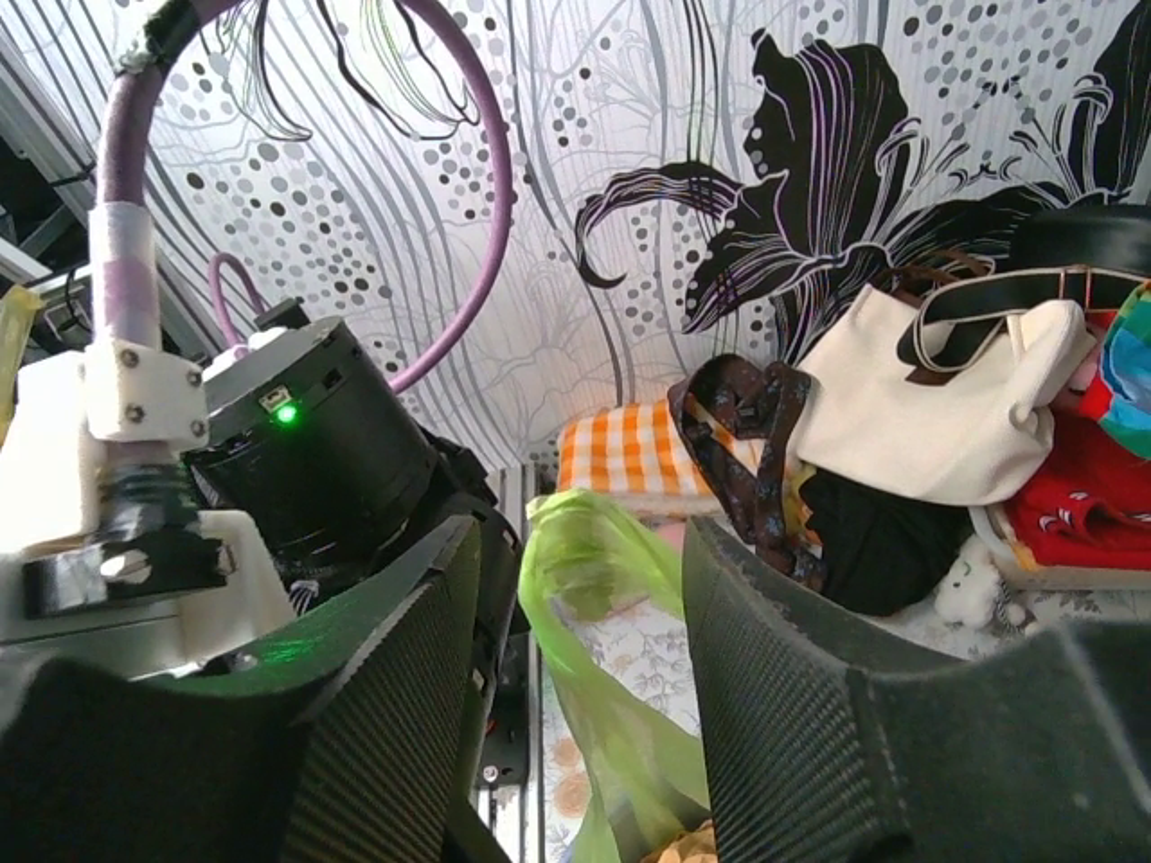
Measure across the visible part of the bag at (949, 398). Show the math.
Actual size ≈ 23.6 cm
Edge pixels: (813, 390), (1046, 405)
Size in pixels = √((1046 - 813)² + (405 - 390)²) = 233 px
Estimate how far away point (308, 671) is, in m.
0.069
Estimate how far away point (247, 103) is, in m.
0.628
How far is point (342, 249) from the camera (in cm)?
74.2
